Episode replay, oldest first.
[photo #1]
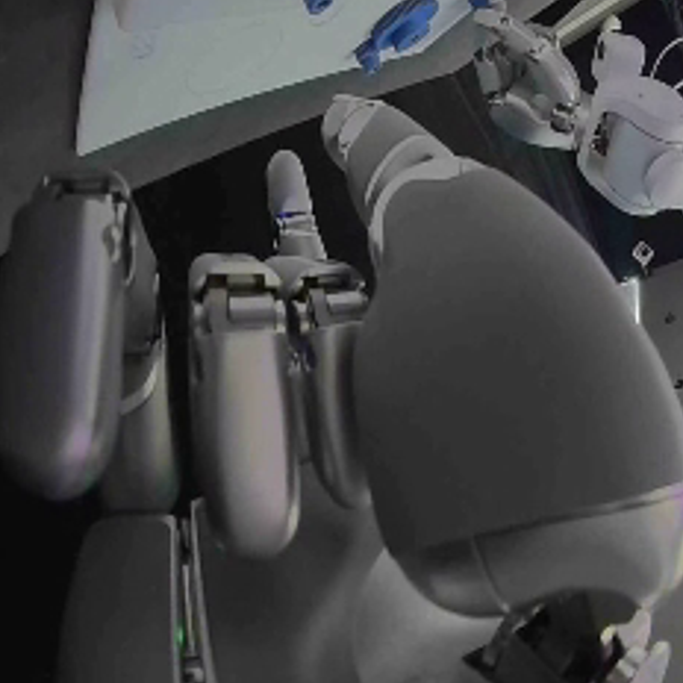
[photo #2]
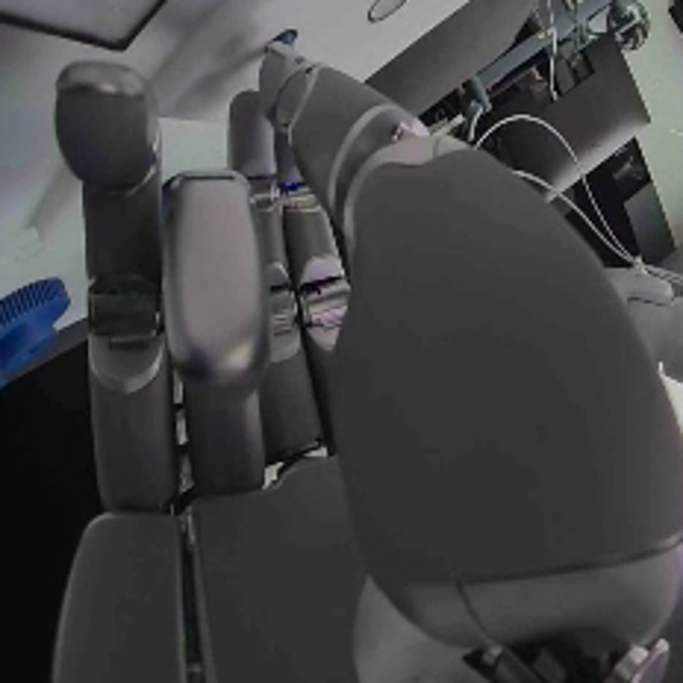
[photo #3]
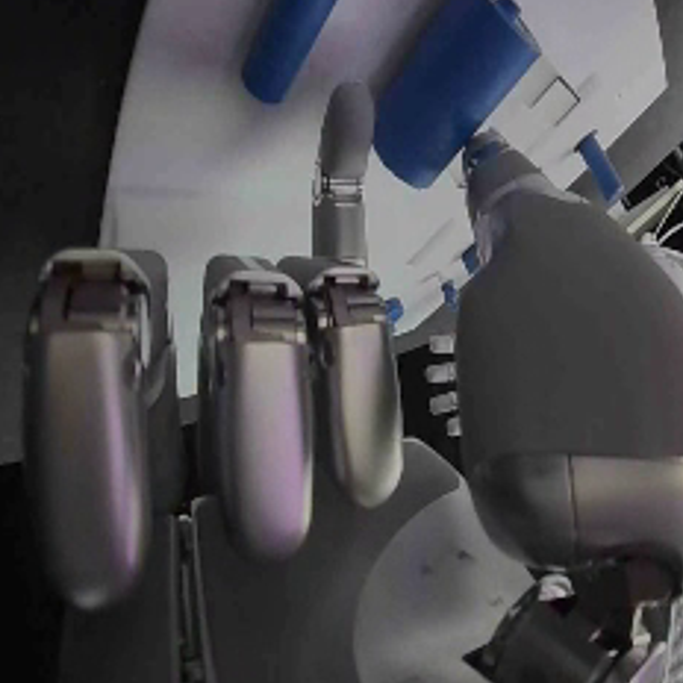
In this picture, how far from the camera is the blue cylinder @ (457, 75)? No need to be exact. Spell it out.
Ten centimetres.
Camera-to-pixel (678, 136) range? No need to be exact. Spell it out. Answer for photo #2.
Two hundred thirty-eight centimetres.
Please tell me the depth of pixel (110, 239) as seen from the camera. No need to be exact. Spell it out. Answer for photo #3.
Thirteen centimetres.
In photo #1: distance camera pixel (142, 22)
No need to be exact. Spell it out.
Ten centimetres.
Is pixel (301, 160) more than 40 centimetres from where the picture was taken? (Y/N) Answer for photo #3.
N.
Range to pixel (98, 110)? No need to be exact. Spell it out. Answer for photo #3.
Ten centimetres.
